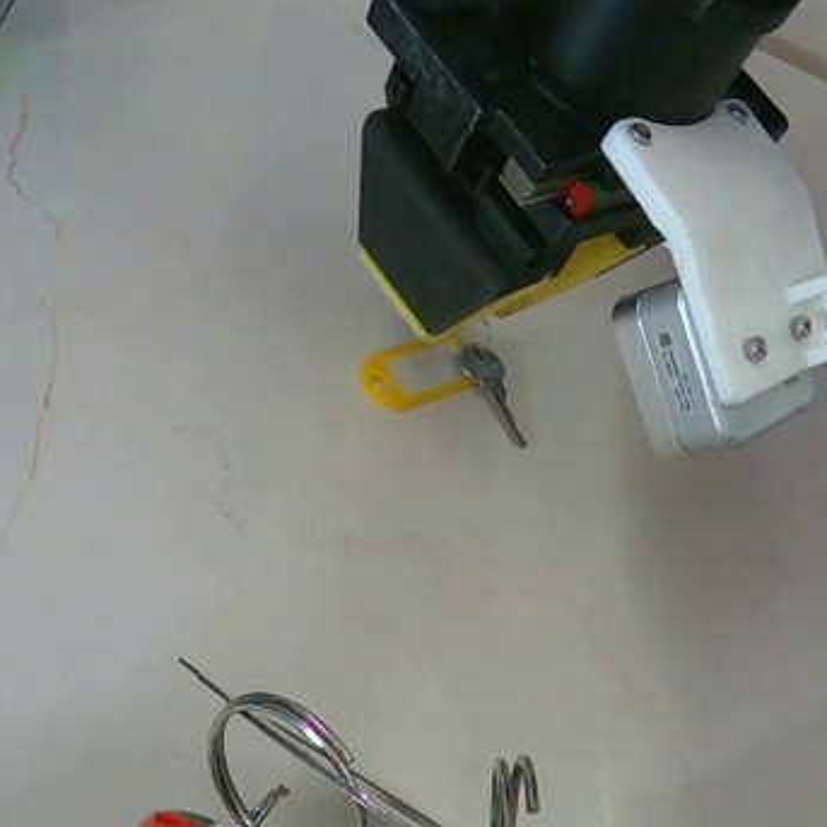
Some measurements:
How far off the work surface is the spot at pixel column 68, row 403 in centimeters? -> 0.0
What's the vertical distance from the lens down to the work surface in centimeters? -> 22.8
